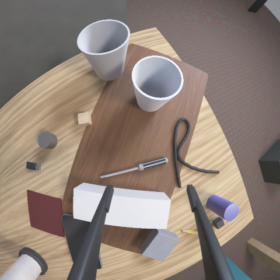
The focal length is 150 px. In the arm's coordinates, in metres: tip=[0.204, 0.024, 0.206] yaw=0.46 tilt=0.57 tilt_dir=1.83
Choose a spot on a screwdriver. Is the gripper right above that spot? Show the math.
Screwdriver: pixel (142, 166)
Going straight down, the gripper lands at: (141, 171)
Gap right in the picture ~ 0.000 m
Gap up in the picture ~ 0.012 m
Picture right, in the arm's axes = (cos(yaw), sin(yaw)) = (cos(0.46), sin(0.46)) = (0.896, 0.444)
Picture up, in the arm's axes = (-sin(yaw), cos(yaw)) = (-0.444, 0.896)
Move = gap right * picture right + gap up * picture up = 0.000 * (0.896, 0.444) + 0.012 * (-0.444, 0.896) = (-0.005, 0.011) m
Target = tip + move = (0.204, 0.024) + (-0.005, 0.011) = (0.199, 0.035) m
Length of the move = sqrt((-0.005)**2 + 0.011**2) = 0.012 m
Lined up (within 0.02 m)? 0.012 < 0.02, so yes
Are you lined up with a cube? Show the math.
Cube: pixel (84, 119)
Going straight down, the gripper lands at: (141, 171)
Gap right in the picture ~ -0.105 m
Gap up in the picture ~ 0.096 m
Picture right, in the arm's axes = (cos(yaw), sin(yaw)) = (cos(0.46), sin(0.46)) = (0.896, 0.444)
Picture up, in the arm's axes = (-sin(yaw), cos(yaw)) = (-0.444, 0.896)
Move = gap right * picture right + gap up * picture up = -0.105 * (0.896, 0.444) + 0.096 * (-0.444, 0.896) = (-0.137, 0.039) m
Target = tip + move = (0.204, 0.024) + (-0.137, 0.039) = (0.067, 0.063) m
Length of the move = sqrt((-0.137)**2 + 0.039**2) = 0.142 m
Lined up (within 0.02 m)? 0.142 >= 0.02, so no
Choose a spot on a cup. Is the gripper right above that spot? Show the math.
Cup: pixel (155, 81)
Going straight down, the gripper lands at: (141, 171)
Gap right in the picture ~ 0.024 m
Gap up in the picture ~ 0.166 m
Picture right, in the arm's axes = (cos(yaw), sin(yaw)) = (cos(0.46), sin(0.46)) = (0.896, 0.444)
Picture up, in the arm's axes = (-sin(yaw), cos(yaw)) = (-0.444, 0.896)
Move = gap right * picture right + gap up * picture up = 0.024 * (0.896, 0.444) + 0.166 * (-0.444, 0.896) = (-0.052, 0.159) m
Target = tip + move = (0.204, 0.024) + (-0.052, 0.159) = (0.152, 0.183) m
Length of the move = sqrt((-0.052)**2 + 0.159**2) = 0.167 m
Lined up (within 0.02 m)? 0.167 >= 0.02, so no
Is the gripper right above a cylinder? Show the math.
Cylinder: pixel (223, 207)
Going straight down, the gripper lands at: (141, 171)
Gap right in the picture ~ 0.142 m
Gap up in the picture ~ -0.067 m
Picture right, in the arm's axes = (cos(yaw), sin(yaw)) = (cos(0.46), sin(0.46)) = (0.896, 0.444)
Picture up, in the arm's axes = (-sin(yaw), cos(yaw)) = (-0.444, 0.896)
Move = gap right * picture right + gap up * picture up = 0.142 * (0.896, 0.444) + (-0.067) * (-0.444, 0.896) = (0.157, 0.003) m
Target = tip + move = (0.204, 0.024) + (0.157, 0.003) = (0.361, 0.027) m
Length of the move = sqrt(0.157**2 + 0.003**2) = 0.157 m
Lined up (within 0.02 m)? 0.157 >= 0.02, so no
